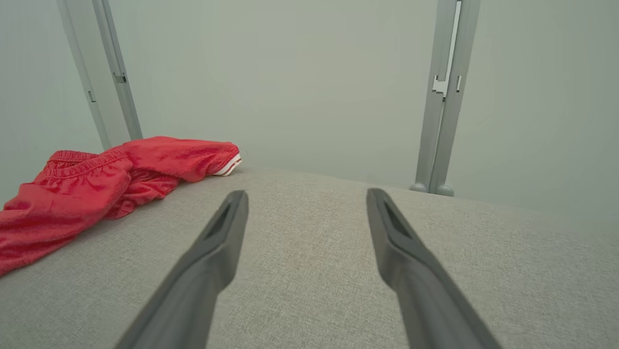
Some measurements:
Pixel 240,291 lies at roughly 26.0 cm from the camera.
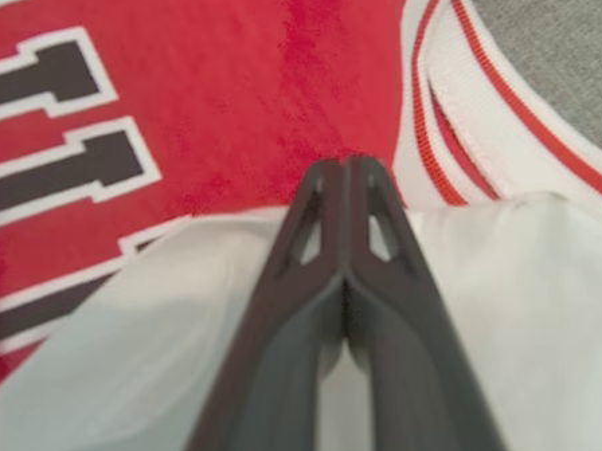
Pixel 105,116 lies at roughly 9.9 cm from the camera.
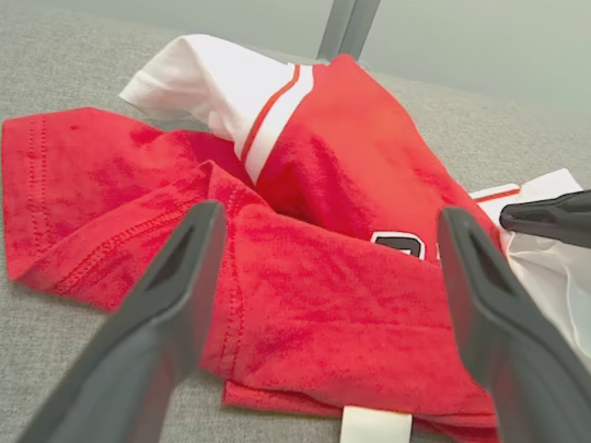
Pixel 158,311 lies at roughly 8.3 cm from the camera.
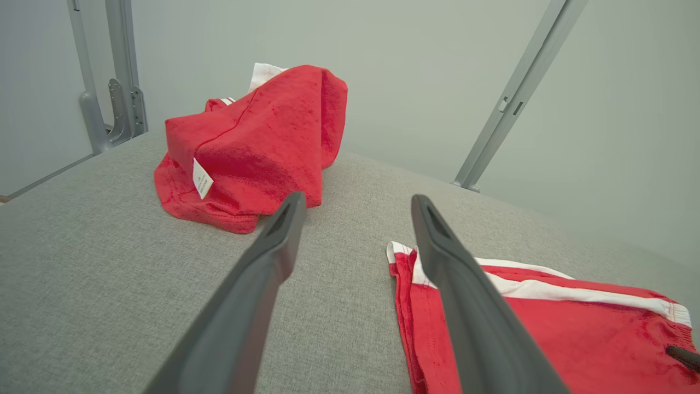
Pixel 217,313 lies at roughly 6.2 cm from the camera.
